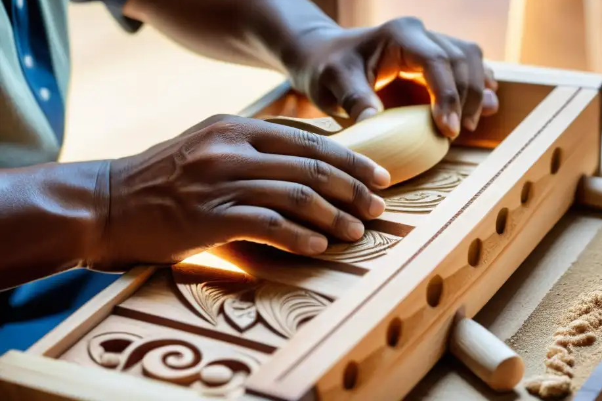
Of the two, point x=584, y=193 and the wooden peg at pixel x=486, y=355, the farther is point x=584, y=193.
From the viewpoint of this photo, point x=585, y=146 is 39 inches away.
A straight line from point x=285, y=327 to point x=193, y=245 would be 4 inches long.
Along the camera's viewing axis, point x=193, y=245 is 31 inches out.
distance from point x=585, y=146 to the wooden peg at pixel x=486, y=355 is roughly 11 inches
From the lens, point x=285, y=327 is about 29 inches away.
